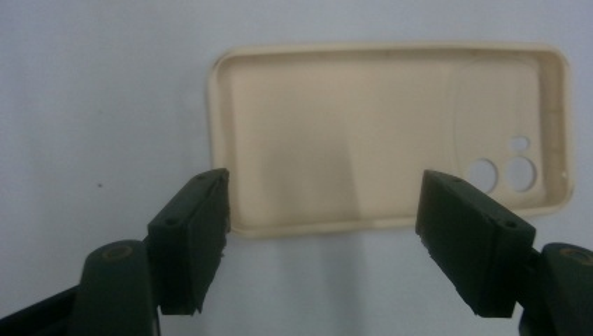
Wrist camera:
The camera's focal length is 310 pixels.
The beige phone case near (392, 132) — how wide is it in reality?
8.8 cm
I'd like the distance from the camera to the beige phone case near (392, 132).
14.8 cm
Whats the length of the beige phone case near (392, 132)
18.2 cm
